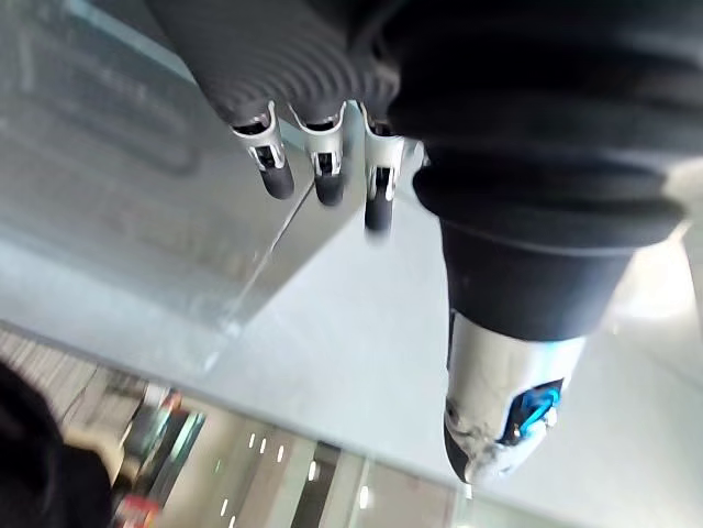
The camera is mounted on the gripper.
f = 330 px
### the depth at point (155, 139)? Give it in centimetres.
approximately 15.0 cm

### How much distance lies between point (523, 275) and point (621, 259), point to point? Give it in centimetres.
approximately 1.7 cm

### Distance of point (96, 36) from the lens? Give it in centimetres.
approximately 11.0 cm

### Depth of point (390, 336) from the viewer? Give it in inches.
approximately 29.6 in

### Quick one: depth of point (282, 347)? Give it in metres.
approximately 0.618 m

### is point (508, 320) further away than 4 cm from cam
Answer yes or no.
yes

